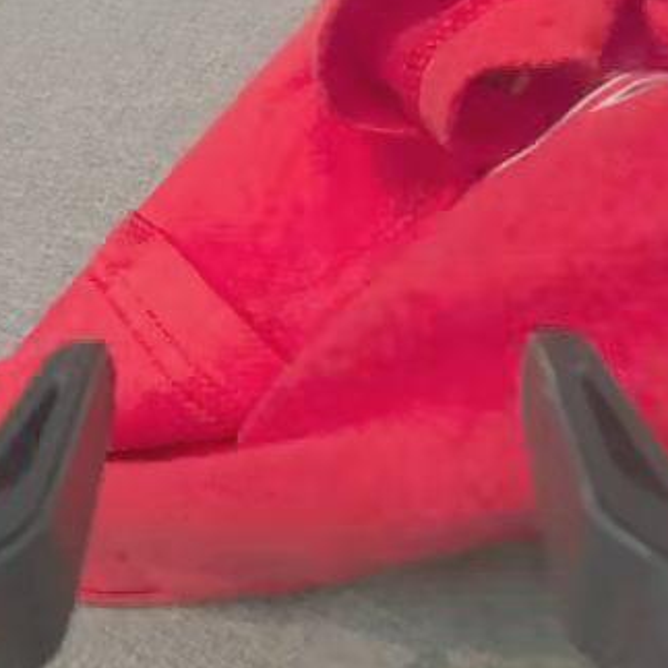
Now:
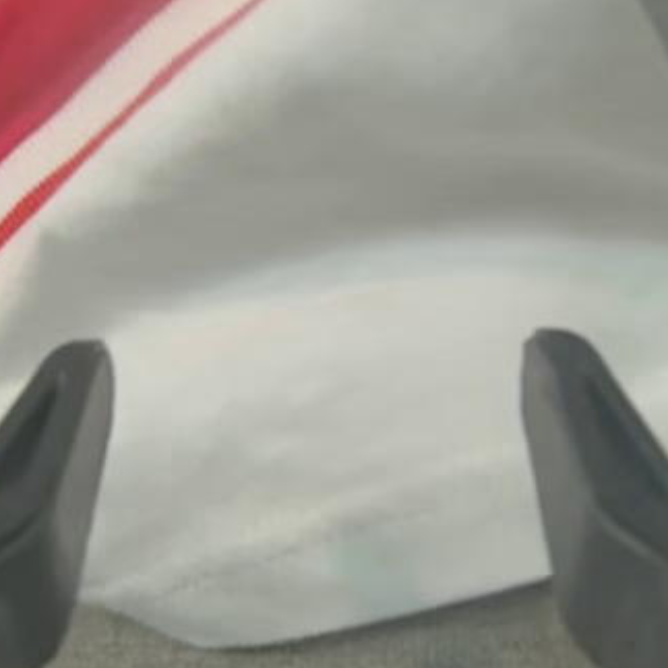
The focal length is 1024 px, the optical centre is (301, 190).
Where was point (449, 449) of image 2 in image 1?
out of view
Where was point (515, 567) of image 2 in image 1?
out of view
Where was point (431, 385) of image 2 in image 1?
out of view
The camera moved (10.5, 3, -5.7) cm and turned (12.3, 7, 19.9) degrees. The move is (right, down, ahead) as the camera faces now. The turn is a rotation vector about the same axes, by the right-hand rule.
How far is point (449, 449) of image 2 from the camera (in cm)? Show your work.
Match in image 1: out of view, so can't triangulate
Depth ≈ 12.9 cm
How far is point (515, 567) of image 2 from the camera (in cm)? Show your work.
Match in image 1: out of view, so can't triangulate
Depth ≈ 12.6 cm
